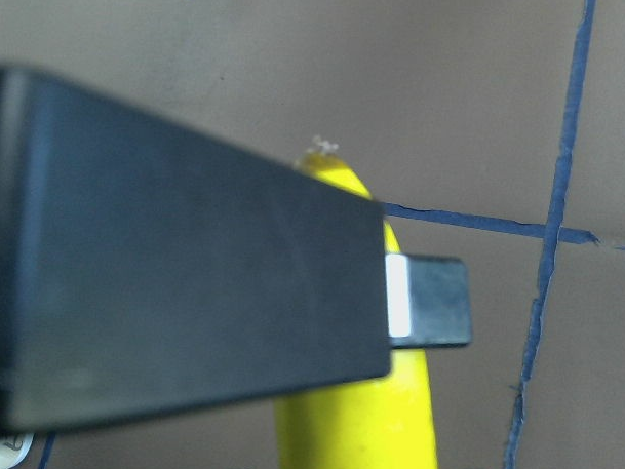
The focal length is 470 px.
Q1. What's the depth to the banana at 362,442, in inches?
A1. 4.0 inches

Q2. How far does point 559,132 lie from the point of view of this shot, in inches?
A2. 13.7 inches

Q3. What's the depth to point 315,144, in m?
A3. 0.420 metres

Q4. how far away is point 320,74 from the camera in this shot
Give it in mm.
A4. 438 millimetres

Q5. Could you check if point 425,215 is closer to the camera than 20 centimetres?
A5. no

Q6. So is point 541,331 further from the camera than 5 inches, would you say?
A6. yes

